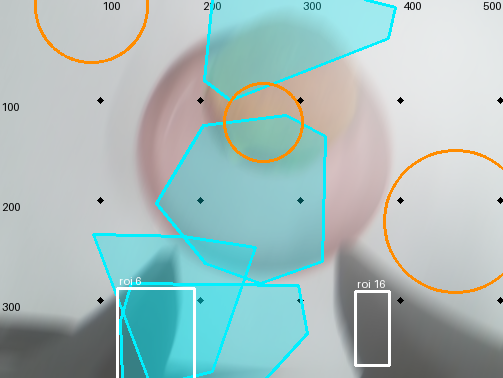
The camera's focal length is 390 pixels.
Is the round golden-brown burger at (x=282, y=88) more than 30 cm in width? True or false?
False.
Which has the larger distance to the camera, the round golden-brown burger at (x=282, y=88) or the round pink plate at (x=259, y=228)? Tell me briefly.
It would be the round pink plate.
